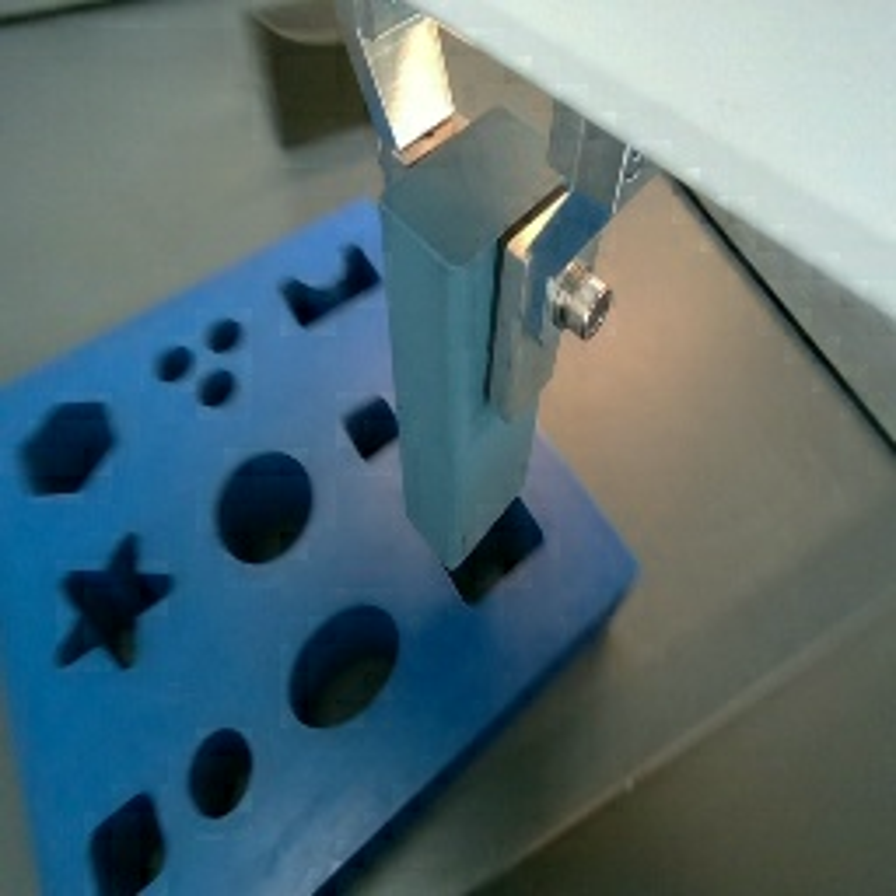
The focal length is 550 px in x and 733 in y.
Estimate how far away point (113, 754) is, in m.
0.193
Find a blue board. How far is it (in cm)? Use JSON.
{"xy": [236, 659], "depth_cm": 20.9}
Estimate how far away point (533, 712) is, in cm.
25.3
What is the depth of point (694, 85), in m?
0.068
